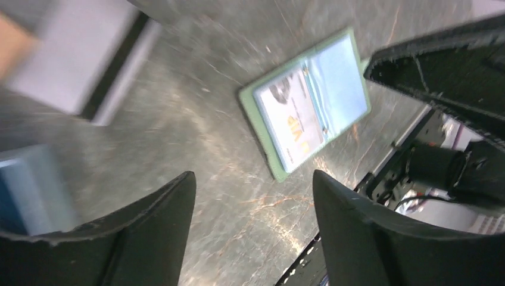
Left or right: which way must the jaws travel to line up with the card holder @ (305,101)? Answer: right
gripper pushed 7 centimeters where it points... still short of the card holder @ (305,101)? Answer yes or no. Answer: yes
